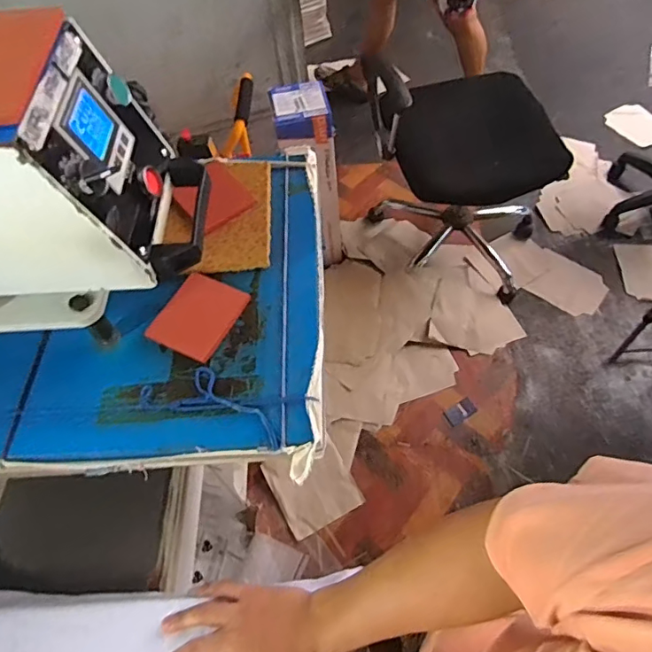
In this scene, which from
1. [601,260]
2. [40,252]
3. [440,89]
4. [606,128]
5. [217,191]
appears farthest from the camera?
[606,128]

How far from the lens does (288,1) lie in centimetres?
146.7

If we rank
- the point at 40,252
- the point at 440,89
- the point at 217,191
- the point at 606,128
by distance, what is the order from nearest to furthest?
the point at 40,252, the point at 217,191, the point at 440,89, the point at 606,128

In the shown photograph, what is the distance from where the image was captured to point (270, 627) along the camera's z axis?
0.475 m

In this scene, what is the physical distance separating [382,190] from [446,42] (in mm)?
976

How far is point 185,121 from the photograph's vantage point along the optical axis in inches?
64.75

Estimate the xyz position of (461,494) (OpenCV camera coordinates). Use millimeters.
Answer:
(395, 491, 1446)

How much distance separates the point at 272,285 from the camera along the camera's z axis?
57.4 cm

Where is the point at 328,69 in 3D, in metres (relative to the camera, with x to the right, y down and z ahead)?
(0.014, -1.293, 2.514)

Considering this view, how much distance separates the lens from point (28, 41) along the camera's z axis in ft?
1.259

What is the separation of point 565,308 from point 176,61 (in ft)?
5.046

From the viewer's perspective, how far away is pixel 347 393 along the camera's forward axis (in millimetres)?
1595

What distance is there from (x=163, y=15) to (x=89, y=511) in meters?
1.323

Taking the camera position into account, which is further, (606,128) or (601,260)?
(606,128)

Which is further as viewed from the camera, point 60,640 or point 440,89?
point 440,89

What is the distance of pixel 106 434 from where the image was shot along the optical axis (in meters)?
0.508

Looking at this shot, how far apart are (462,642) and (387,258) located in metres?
1.471

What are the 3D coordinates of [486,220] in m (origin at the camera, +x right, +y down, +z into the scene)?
(0.647, -0.425, 1.976)

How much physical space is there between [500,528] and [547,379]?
1.429m

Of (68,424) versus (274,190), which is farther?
(274,190)

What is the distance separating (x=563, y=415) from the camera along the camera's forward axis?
1.604 m

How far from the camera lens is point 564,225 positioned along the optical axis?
198.9cm

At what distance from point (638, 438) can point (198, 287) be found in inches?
56.76
